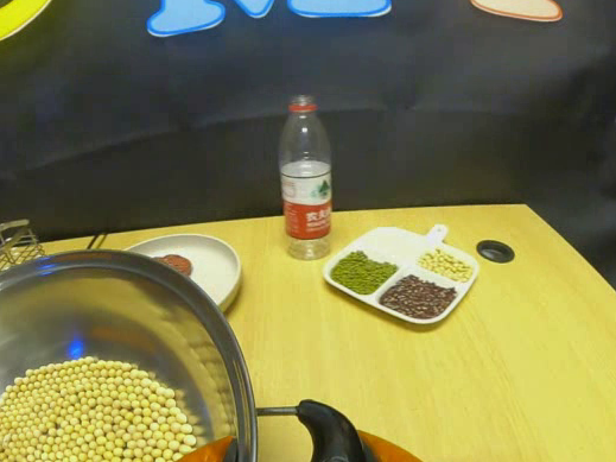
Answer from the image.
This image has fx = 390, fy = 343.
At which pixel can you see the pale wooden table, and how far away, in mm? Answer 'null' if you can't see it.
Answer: 544,404, 259 mm
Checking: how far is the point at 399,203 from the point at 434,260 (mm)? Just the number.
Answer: 188
